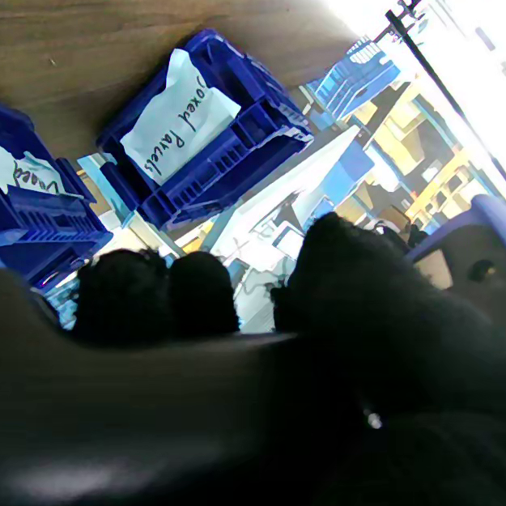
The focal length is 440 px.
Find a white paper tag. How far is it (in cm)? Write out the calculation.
Location: (190, 112)
Opposite edges: (130, 156), (205, 83)
Size in the image = √((205 − 130)² + (156 − 83)²) = 105 px
Real size ≈ 12.1 cm
Depth = focal length × real size / size in the image = 440 × 12.1 / 105 = 50.7 cm
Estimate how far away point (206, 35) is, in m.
0.48
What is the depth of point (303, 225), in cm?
88.8
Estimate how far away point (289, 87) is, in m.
0.95
